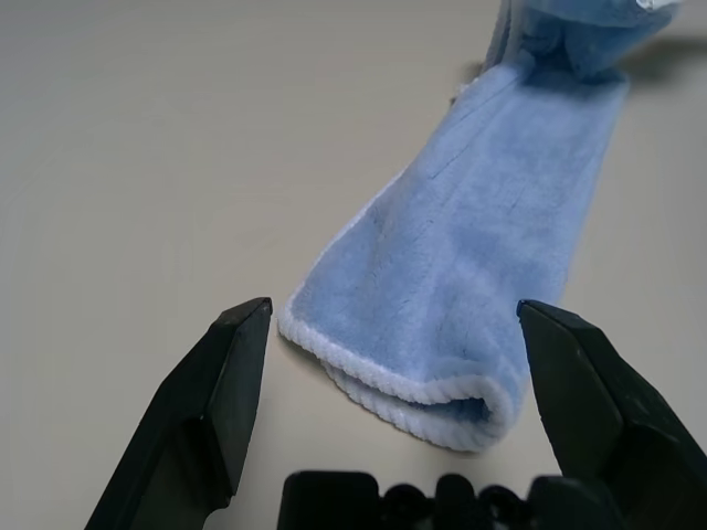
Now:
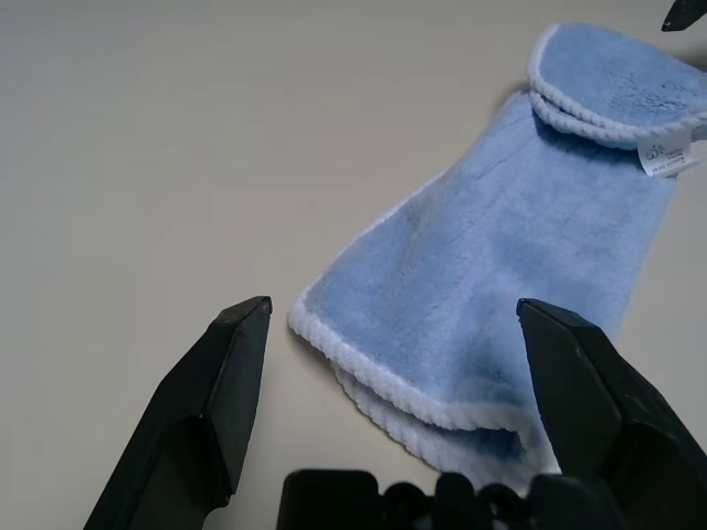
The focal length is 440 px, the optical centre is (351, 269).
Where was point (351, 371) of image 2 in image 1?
[340, 367]
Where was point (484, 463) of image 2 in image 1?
[462, 428]
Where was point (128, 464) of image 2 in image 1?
on the gripper
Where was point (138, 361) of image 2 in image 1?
[145, 383]
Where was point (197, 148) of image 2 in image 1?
[167, 172]
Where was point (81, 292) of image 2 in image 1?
[80, 325]
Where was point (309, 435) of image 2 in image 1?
[310, 427]
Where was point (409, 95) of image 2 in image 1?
[362, 96]
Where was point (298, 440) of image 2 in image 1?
[301, 432]
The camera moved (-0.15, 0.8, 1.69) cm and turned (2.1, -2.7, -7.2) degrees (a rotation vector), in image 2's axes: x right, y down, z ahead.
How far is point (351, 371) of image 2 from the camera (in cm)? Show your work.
Same point in image 1: (340, 367)
Lens distortion: small
With the camera's turn undone = (340, 367) rotated by (-2.1, 2.7, 7.2) degrees = (347, 383)
Shift in y = 383 - 371 = 12 px
Pixels from centre = 383 - 269 = 114 px
Depth = (focal length · move down - pixels from centre · move ahead) / shift = (440 · 0.8 - 114 · 1.69) / 12 = (352 - 192.66) / 12 = 159.34 / 12 = 13.3 cm
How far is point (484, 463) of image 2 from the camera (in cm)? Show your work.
Same point in image 1: (462, 428)
Lens distortion: small
With the camera's turn undone = (462, 428) rotated by (-2.1, 2.7, 7.2) degrees = (464, 463)
Shift in x = 464 - 484 = -20 px
Pixels from centre = 464 - 351 = 113 px
Depth = (focal length · move right - pixels from centre · move ahead) / shift = (440 · (-0.15) - 113 · 1.69) / (-20) = (-66 - 190.97) / (-20) = -256.97 / (-20) = 12.8 cm
